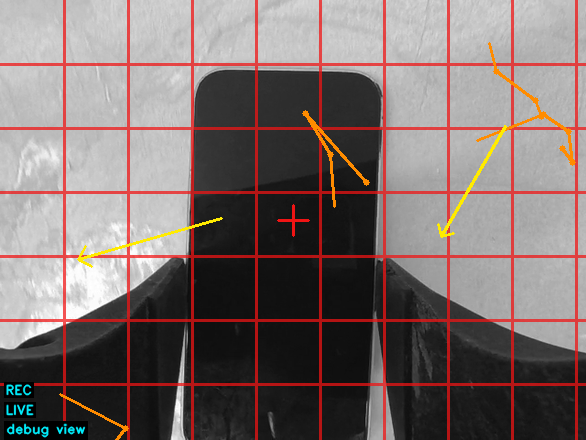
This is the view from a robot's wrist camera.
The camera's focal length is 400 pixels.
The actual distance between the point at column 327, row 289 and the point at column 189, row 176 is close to 3 in.
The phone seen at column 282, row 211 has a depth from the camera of 6 in.
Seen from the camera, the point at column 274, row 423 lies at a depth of 6 in.
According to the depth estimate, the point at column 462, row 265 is 6 in from the camera.
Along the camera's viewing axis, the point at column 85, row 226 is 6 in out.
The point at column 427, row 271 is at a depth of 6 in.
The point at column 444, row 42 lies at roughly 6 in from the camera.
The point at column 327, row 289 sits 6 in from the camera.
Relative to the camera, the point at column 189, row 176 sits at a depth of 6 in.
